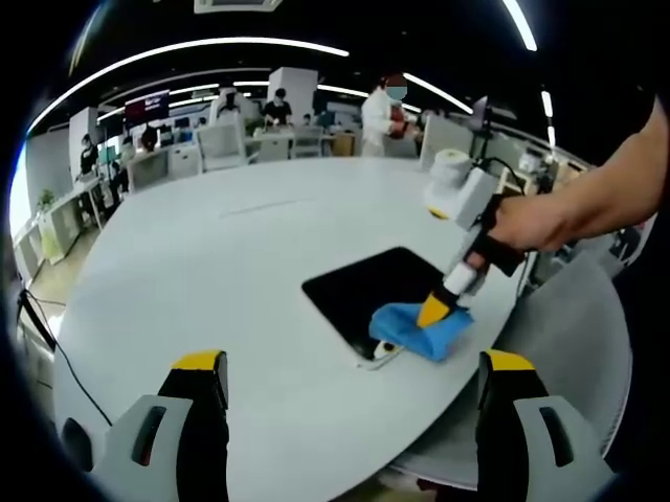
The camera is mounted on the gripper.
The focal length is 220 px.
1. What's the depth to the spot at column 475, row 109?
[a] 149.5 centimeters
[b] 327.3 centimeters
a
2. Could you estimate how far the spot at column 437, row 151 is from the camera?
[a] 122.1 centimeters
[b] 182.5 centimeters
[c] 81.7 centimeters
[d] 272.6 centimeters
a
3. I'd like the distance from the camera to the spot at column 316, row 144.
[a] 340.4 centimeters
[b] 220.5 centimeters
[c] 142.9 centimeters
a
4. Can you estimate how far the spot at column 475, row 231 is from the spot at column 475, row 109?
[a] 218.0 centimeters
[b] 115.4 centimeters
a
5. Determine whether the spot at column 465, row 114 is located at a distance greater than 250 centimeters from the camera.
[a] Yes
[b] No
a
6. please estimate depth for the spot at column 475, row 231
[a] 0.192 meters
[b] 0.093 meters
a
